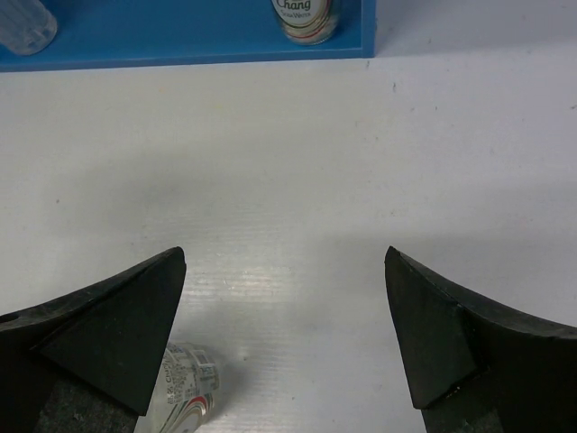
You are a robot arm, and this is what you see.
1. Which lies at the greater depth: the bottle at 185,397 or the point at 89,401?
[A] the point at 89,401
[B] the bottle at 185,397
[B]
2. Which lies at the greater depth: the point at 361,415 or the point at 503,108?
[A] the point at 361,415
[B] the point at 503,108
[B]
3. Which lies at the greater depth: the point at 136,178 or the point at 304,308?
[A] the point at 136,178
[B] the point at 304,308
[A]
